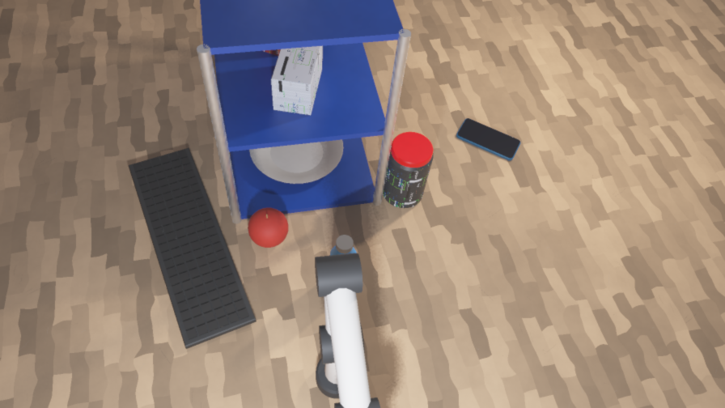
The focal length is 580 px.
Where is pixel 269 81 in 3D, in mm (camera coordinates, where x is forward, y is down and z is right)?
(1092, -231, -174)

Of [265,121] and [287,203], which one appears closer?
[265,121]

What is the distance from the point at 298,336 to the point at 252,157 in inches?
15.74

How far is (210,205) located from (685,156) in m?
1.10

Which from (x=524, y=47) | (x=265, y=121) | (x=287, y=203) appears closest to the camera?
(x=265, y=121)

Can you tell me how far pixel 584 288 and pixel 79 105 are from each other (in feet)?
3.83

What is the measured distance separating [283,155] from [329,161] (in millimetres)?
103

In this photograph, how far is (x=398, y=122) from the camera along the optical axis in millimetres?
1367

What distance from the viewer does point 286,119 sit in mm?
1042

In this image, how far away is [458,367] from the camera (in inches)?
41.15

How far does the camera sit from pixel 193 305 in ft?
3.47

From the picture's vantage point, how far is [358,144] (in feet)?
4.28

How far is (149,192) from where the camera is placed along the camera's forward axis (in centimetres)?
118.7

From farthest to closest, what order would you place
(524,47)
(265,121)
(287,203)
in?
(524,47), (287,203), (265,121)

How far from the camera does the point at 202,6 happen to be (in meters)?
0.87

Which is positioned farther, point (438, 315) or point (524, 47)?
point (524, 47)

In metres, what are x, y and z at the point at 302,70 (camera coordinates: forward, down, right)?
(1.006, -0.231, -0.104)

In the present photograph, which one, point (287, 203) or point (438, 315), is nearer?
point (438, 315)

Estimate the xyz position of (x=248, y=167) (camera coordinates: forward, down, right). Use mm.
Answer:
(1246, -77, -246)

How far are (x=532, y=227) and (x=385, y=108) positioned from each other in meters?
0.44

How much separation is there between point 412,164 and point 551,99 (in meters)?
0.54

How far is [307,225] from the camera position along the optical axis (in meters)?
1.19

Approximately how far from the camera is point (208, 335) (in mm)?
1030
